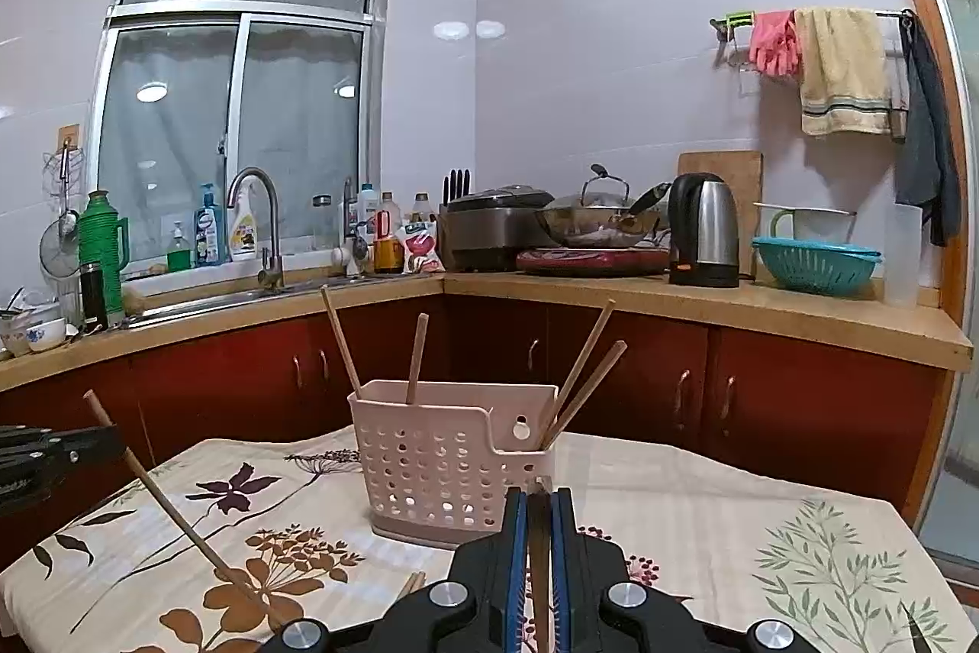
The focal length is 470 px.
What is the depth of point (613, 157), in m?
1.37
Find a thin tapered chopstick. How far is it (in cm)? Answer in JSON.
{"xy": [261, 606], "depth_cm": 30.9}
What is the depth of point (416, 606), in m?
0.07
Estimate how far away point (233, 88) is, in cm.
111.4
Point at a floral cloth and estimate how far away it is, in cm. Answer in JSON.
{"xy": [311, 543], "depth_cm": 41.8}
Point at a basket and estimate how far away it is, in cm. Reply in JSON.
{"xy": [443, 460], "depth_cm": 39.7}
